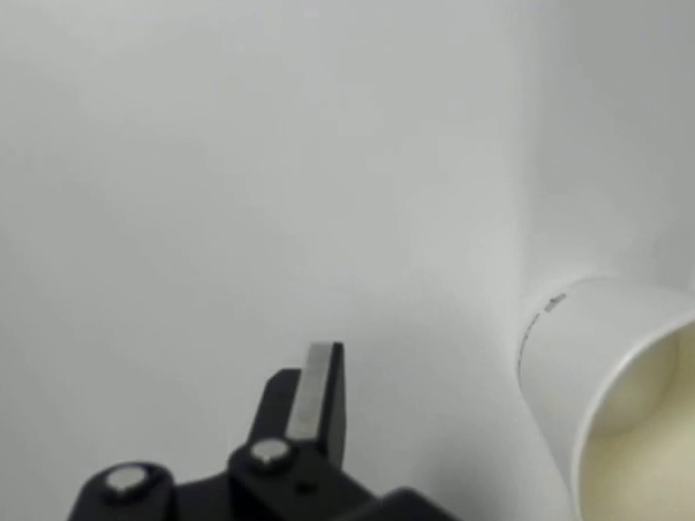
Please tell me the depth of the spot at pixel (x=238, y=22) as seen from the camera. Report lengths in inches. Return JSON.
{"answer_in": 9.8}
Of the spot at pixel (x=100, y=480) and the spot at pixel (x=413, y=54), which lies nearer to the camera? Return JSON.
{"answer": "spot at pixel (x=100, y=480)"}
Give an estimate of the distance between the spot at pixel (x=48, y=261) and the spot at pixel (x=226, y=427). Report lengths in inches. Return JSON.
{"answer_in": 2.9}
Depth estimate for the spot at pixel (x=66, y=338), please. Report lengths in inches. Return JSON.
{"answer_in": 10.3}
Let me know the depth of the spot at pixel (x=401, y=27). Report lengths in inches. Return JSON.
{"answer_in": 10.0}
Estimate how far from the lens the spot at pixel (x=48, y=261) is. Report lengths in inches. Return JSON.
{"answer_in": 10.1}
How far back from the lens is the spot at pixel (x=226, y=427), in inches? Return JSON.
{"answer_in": 10.6}
